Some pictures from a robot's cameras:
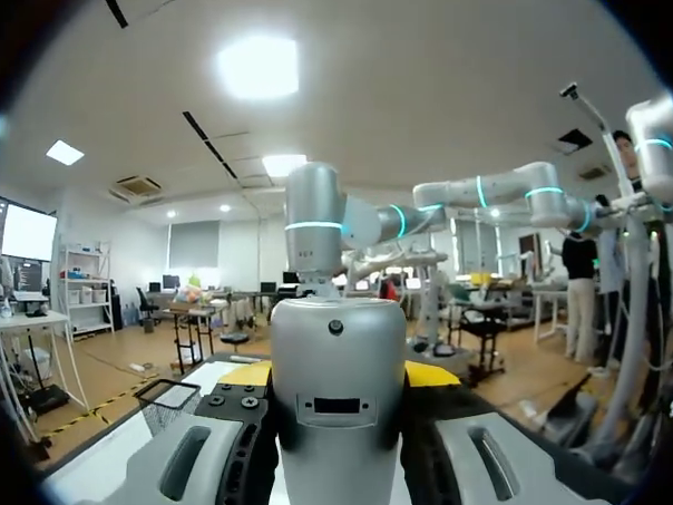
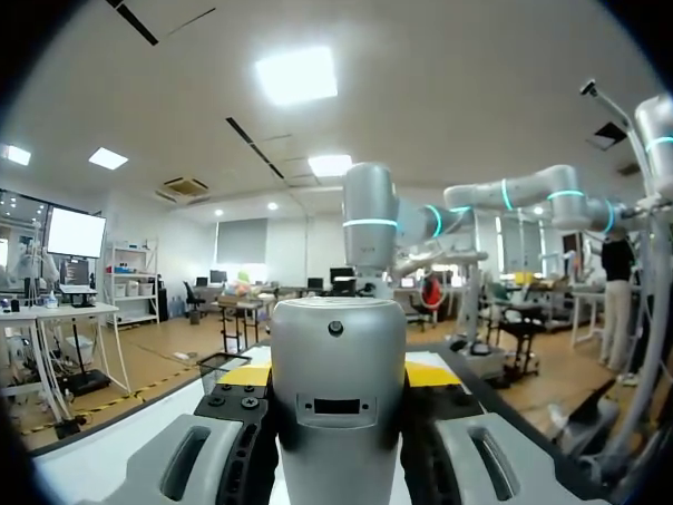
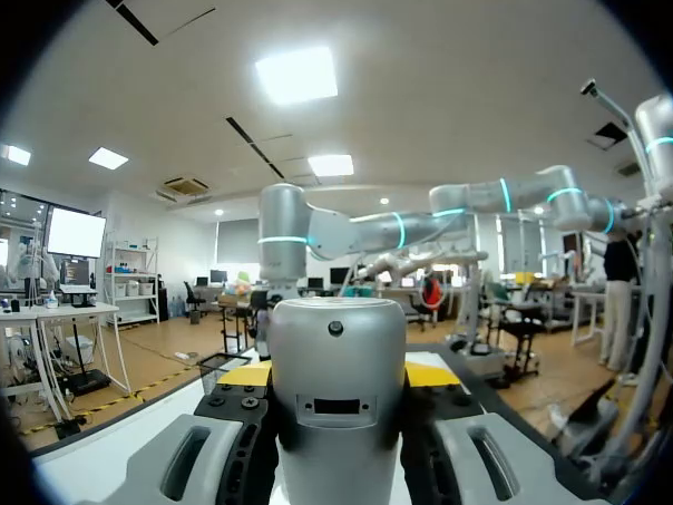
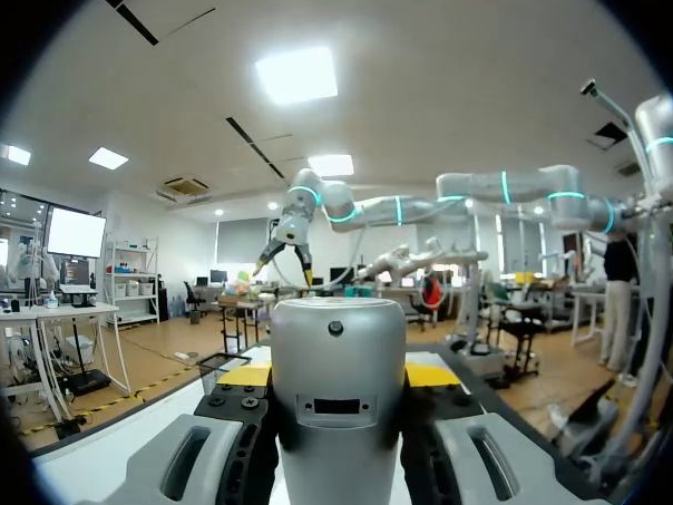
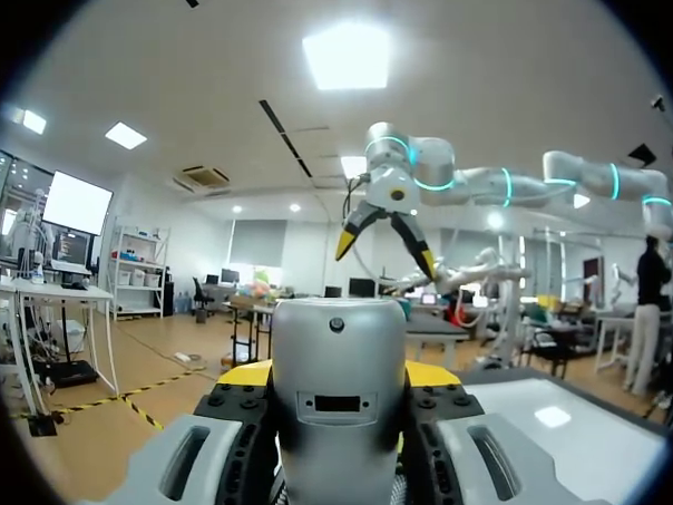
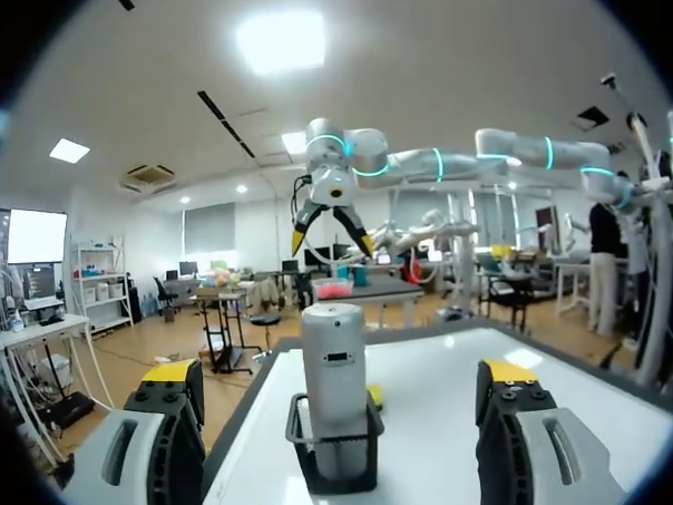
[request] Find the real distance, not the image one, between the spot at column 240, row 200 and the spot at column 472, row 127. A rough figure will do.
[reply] Looks like 4.7 meters.
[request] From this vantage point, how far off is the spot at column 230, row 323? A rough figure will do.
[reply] The spot at column 230, row 323 sits about 3.3 meters away.
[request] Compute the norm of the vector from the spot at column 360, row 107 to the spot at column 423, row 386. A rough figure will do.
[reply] About 2.7 meters, straight-line.
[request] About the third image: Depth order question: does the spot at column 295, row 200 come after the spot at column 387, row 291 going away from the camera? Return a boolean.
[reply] False
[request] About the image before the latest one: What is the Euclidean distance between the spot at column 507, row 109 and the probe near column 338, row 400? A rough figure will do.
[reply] That's roughly 2.6 meters.
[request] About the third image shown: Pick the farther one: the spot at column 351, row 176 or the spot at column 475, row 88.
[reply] The farther one is the spot at column 351, row 176.
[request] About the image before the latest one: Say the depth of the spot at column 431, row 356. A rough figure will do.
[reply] Close to 3.1 meters.
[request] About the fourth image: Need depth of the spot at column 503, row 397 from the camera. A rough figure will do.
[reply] Roughly 1.3 meters.
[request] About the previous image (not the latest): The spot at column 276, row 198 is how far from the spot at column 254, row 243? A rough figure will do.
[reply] It's about 1.5 meters.
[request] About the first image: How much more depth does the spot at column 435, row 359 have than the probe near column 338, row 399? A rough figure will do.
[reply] My estimate is 1.6 meters.
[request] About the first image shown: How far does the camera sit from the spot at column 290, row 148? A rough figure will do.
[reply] Depth: 2.8 meters.
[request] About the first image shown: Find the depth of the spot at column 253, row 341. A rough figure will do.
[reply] It's about 3.4 meters away.
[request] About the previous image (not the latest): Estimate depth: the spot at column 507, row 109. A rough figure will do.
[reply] The spot at column 507, row 109 sits about 1.5 meters away.
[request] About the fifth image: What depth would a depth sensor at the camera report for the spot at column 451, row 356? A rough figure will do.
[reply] Looks like 1.2 meters.
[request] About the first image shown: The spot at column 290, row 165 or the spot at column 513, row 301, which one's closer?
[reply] The spot at column 290, row 165.
